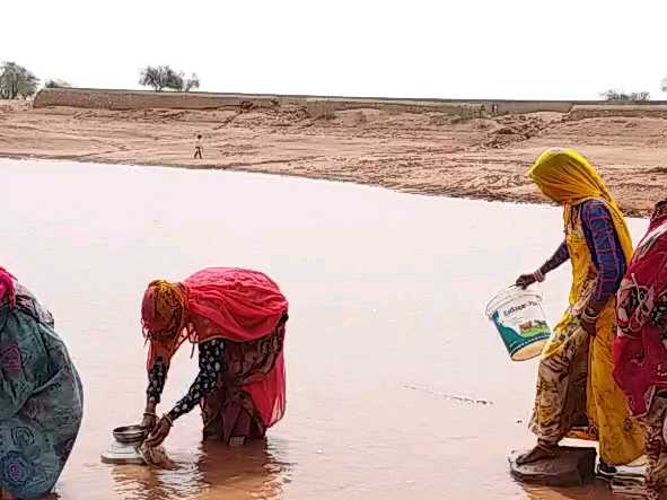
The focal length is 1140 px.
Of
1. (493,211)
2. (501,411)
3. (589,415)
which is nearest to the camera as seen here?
(589,415)

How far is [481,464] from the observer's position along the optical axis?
5259 millimetres

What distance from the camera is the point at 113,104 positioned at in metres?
36.8

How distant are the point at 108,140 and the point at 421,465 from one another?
27.5 meters

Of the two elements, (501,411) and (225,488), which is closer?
(225,488)

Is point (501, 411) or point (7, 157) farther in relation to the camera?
point (7, 157)

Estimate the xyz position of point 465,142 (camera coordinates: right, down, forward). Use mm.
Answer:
(3081, -2501, 26530)

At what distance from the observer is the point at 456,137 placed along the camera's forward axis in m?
27.2

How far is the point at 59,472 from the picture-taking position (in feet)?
15.3

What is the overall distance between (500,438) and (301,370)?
5.65ft

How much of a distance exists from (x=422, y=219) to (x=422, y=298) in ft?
20.6

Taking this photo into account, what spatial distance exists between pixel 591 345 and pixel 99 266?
7.17 meters

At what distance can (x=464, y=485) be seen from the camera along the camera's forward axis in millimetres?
4977

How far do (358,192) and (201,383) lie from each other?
15435 millimetres

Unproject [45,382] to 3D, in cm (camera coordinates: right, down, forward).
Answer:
(-114, 52, 456)

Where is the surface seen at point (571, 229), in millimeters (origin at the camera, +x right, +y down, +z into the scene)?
(1025, -87, 4890)

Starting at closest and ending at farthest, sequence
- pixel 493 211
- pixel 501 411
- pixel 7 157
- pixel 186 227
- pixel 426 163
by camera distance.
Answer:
pixel 501 411, pixel 186 227, pixel 493 211, pixel 426 163, pixel 7 157

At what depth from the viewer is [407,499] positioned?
481cm

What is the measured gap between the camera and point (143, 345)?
7660 mm

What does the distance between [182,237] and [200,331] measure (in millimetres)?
8630

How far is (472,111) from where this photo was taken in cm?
2897

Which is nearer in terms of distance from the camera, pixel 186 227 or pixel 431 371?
pixel 431 371

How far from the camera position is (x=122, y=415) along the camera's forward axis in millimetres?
5984
